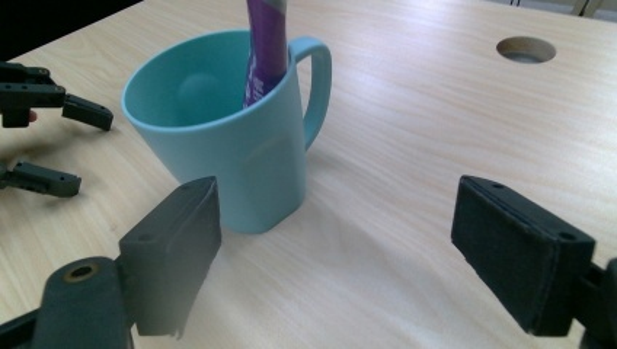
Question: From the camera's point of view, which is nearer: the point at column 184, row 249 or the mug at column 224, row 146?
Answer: the point at column 184, row 249

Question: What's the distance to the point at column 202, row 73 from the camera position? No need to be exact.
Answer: approximately 19 cm

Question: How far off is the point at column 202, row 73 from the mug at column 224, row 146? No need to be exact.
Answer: approximately 8 cm

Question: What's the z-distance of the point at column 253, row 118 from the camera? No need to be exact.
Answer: approximately 13 cm

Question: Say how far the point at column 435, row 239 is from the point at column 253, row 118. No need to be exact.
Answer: approximately 13 cm

